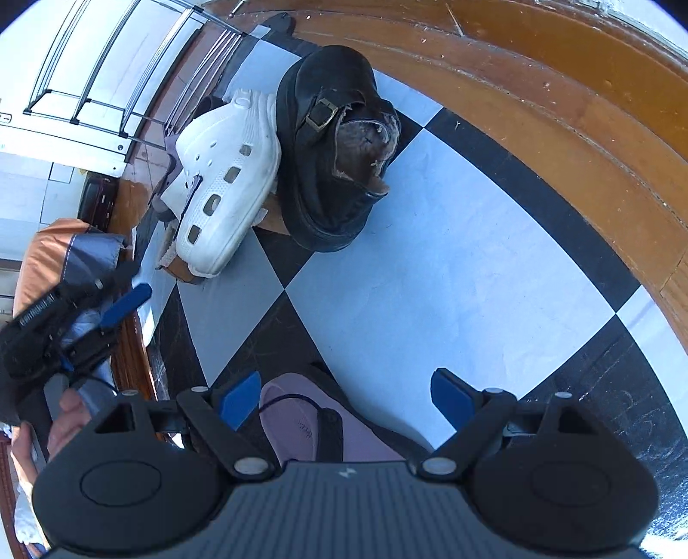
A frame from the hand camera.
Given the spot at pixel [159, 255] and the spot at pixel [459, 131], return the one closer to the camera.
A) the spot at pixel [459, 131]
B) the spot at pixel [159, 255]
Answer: A)
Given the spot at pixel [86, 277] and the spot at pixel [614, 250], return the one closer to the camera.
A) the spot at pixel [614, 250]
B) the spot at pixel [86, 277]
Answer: A)
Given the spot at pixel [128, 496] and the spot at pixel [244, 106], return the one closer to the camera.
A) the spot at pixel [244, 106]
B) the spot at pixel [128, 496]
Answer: B)
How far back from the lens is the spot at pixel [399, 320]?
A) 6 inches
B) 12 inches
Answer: B)
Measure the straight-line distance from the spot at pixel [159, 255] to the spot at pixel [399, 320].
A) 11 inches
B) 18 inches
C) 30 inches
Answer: B)
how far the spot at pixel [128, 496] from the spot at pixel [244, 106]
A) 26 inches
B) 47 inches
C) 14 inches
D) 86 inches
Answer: C)
